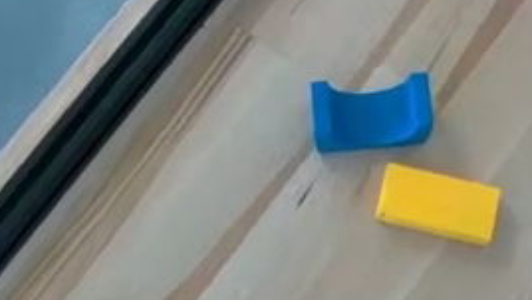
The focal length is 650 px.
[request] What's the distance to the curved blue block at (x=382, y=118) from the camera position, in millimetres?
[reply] Depth: 347 millimetres.
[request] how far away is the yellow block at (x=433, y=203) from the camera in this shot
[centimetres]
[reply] Roughly 33.4 centimetres.
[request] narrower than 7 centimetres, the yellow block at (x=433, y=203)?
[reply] yes
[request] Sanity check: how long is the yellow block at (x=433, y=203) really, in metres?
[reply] Around 0.059 metres, longest side.
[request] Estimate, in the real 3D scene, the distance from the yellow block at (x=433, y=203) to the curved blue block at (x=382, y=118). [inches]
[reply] Straight line: 2.2 inches.
